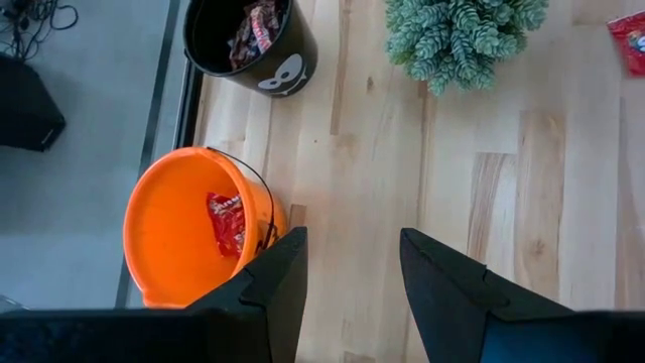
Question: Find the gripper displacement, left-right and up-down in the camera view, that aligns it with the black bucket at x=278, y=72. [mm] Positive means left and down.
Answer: +67, -49

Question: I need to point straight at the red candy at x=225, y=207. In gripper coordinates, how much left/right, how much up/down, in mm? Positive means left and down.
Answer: +138, +113

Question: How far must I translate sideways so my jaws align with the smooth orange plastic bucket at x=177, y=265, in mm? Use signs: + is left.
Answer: +184

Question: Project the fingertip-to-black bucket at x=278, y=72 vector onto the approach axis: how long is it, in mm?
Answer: 313

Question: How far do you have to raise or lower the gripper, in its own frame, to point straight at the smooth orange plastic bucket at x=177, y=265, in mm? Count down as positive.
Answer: +164

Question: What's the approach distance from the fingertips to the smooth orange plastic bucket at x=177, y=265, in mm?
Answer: 228

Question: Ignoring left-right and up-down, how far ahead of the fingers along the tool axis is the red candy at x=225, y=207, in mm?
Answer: 282

